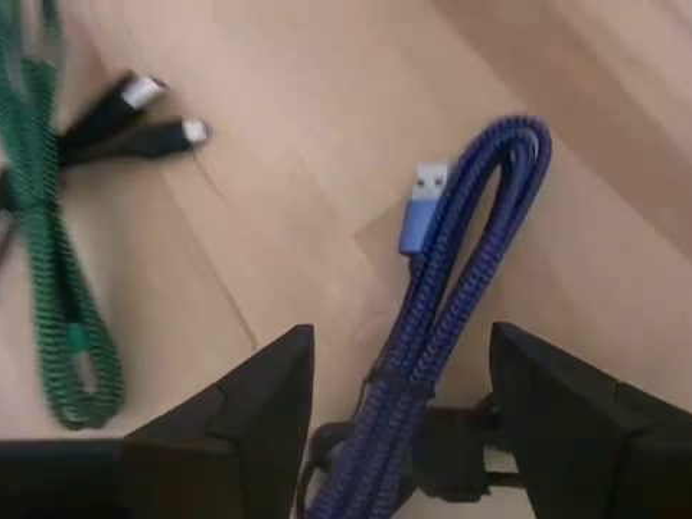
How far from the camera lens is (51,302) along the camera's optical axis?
0.490ft

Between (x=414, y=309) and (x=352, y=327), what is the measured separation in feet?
0.090

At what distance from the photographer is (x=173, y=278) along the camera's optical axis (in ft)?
0.548

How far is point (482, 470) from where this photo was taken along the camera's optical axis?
0.124 metres

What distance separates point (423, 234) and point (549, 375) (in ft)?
0.204

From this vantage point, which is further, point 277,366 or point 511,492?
point 511,492

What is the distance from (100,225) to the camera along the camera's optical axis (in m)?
0.178

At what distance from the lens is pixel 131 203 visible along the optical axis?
0.175 m

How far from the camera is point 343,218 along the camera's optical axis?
5.98 inches

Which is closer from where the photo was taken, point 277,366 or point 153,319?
point 277,366

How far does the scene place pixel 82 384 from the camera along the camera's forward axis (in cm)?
15.3

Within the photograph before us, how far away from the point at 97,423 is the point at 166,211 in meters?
0.074

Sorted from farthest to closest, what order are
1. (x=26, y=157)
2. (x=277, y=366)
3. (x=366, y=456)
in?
1. (x=26, y=157)
2. (x=366, y=456)
3. (x=277, y=366)

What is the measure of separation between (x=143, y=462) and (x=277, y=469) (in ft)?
0.140

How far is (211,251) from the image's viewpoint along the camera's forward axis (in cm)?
16.4

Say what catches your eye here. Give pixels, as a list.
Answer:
- blue cable [446,302]

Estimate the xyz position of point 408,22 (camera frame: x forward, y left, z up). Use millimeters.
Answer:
(153, -21, 78)

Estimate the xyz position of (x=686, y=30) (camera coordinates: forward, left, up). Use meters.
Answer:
(0.129, -0.097, 0.065)
